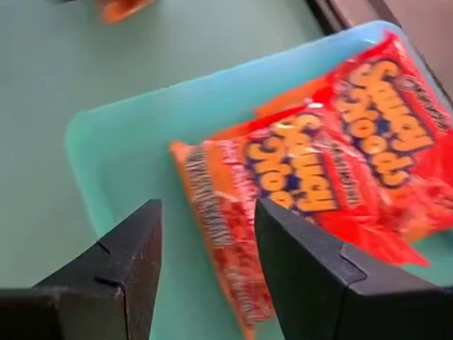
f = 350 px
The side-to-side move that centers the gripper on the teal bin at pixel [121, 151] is 2.3 inches left.
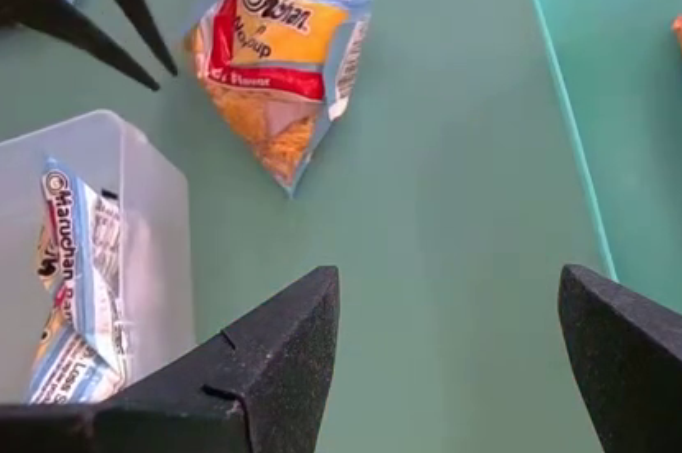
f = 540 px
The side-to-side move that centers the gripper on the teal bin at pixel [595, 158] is 3.4 inches right.
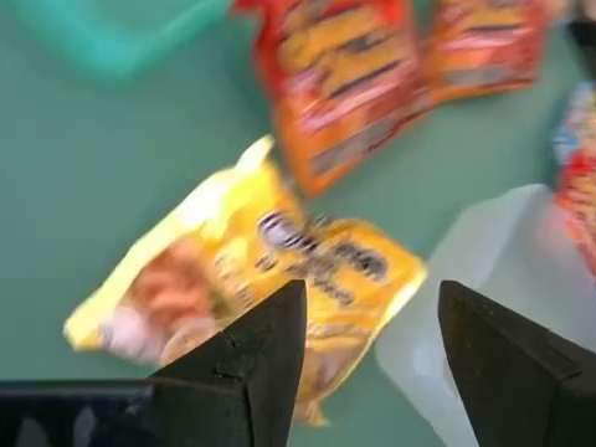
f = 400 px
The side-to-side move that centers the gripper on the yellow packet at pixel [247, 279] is 2.0 inches left.
